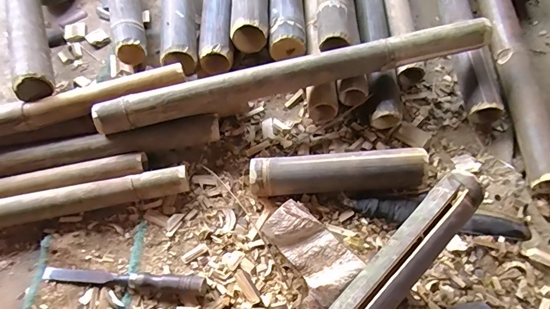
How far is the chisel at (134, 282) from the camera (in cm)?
53.2
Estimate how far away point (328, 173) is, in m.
0.555
